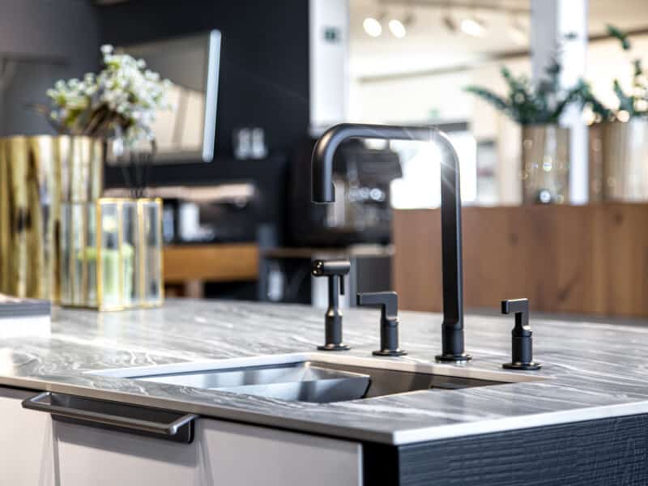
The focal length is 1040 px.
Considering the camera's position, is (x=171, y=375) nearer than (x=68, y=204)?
Yes

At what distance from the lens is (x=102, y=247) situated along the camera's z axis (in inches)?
92.2

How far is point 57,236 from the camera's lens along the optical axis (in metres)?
2.47

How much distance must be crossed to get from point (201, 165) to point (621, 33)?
4449 millimetres

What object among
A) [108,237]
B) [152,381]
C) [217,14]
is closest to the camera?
[152,381]

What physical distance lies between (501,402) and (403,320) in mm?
964

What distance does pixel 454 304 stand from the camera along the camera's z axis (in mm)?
1364

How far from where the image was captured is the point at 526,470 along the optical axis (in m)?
1.02

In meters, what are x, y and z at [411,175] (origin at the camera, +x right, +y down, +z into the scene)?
(0.91, -0.70, 10.78)

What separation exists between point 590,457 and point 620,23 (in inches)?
364

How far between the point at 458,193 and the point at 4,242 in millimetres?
1473

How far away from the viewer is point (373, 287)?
5.66 metres

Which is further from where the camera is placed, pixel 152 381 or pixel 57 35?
pixel 57 35

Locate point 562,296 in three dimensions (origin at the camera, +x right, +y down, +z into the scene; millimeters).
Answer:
(768, 171, 3348)

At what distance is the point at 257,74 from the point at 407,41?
348cm

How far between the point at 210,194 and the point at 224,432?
6573 millimetres

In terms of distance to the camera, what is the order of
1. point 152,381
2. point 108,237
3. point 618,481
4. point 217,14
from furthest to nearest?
point 217,14
point 108,237
point 152,381
point 618,481

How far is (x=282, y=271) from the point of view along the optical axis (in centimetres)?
734

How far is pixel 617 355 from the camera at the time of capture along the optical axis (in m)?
1.49

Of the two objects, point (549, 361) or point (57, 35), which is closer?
point (549, 361)

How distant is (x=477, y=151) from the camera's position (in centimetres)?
1137

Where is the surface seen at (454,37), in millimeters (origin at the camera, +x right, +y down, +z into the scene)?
(1337, -2098, 10625)

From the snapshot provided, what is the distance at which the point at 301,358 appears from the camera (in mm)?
1530
